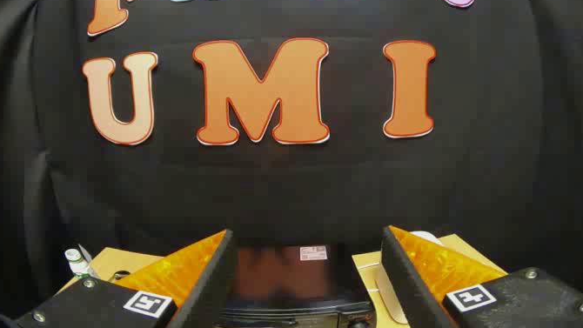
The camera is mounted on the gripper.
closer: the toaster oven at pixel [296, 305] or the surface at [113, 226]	The toaster oven at pixel [296, 305]
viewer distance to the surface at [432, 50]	66 cm
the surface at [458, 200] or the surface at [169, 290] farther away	The surface at [458, 200]
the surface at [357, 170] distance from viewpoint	74 cm
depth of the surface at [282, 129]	71 cm
